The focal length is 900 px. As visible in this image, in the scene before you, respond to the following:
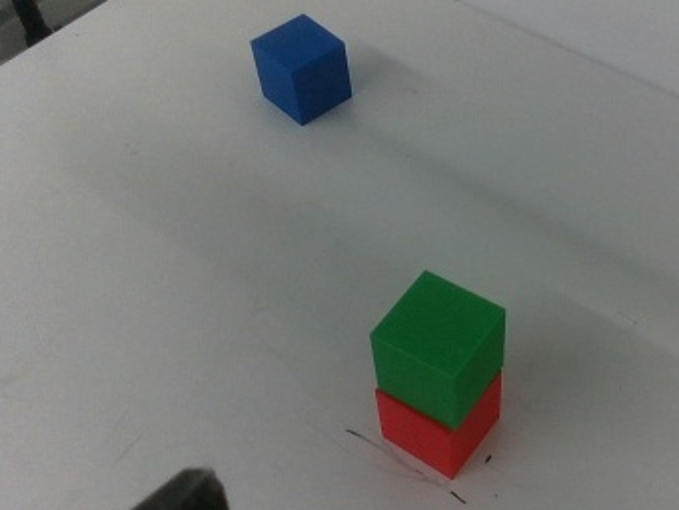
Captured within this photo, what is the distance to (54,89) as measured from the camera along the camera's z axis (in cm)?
74.9

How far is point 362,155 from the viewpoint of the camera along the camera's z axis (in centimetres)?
65.9

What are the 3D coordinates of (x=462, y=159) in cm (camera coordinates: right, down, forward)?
(8.8, -6.9, 64.5)

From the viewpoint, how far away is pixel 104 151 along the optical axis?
69.7 cm

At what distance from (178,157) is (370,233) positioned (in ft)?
0.533

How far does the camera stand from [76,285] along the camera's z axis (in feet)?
2.034

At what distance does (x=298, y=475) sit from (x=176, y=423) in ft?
0.272

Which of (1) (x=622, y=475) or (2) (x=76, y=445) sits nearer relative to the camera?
(1) (x=622, y=475)

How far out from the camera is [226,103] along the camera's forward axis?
28.13 inches

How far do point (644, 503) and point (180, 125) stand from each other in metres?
0.431

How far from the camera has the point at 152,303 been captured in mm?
602

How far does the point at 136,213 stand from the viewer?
65.2cm

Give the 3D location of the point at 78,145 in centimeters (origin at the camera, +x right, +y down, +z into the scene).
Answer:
(-18.9, -8.0, 70.3)

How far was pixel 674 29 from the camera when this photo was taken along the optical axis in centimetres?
64.7

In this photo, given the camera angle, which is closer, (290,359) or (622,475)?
(622,475)

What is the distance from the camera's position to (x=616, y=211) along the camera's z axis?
1.977 ft

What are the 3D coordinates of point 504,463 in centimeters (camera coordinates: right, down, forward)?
(9.3, 11.9, 50.6)

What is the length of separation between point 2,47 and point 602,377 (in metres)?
0.612

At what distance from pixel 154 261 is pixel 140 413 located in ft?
0.366

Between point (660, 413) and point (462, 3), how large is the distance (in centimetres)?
40.1

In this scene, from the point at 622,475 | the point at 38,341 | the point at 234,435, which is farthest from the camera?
the point at 38,341

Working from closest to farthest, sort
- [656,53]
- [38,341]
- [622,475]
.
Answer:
1. [622,475]
2. [38,341]
3. [656,53]

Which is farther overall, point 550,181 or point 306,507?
point 550,181
